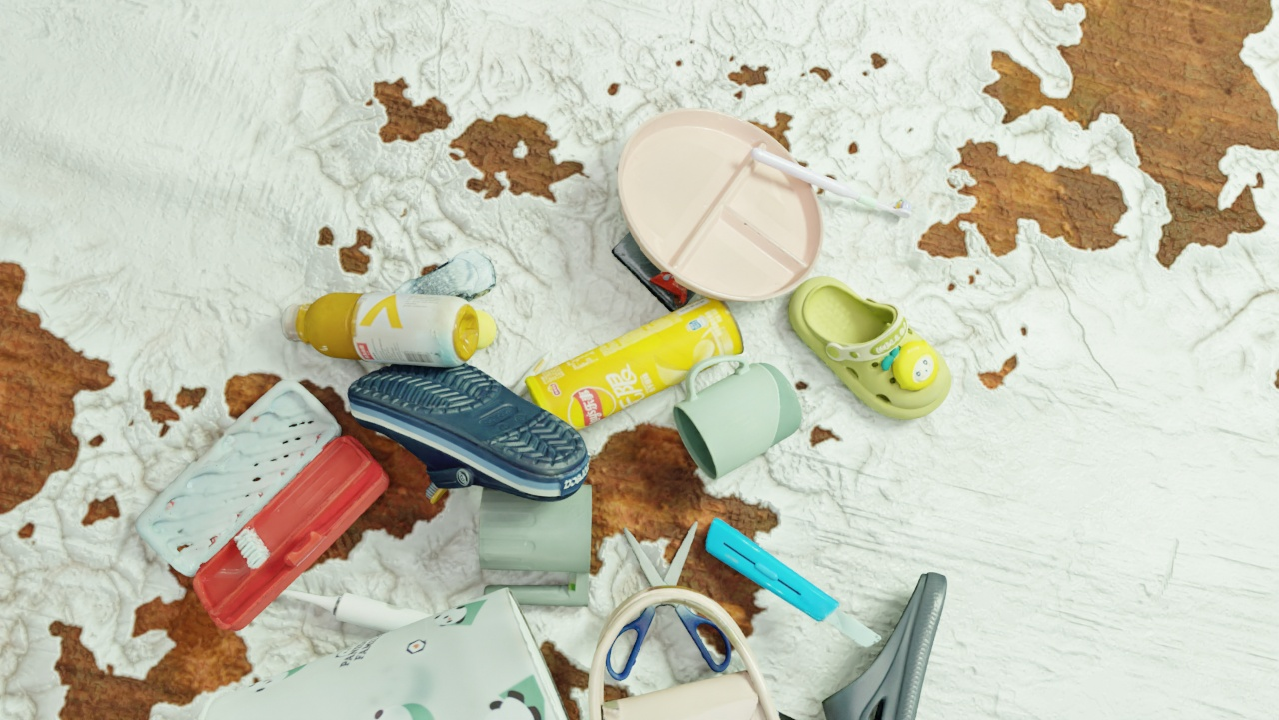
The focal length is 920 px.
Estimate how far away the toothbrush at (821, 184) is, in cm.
97.2
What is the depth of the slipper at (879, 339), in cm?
93.4
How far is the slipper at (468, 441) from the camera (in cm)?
85.9
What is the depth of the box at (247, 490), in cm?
86.6
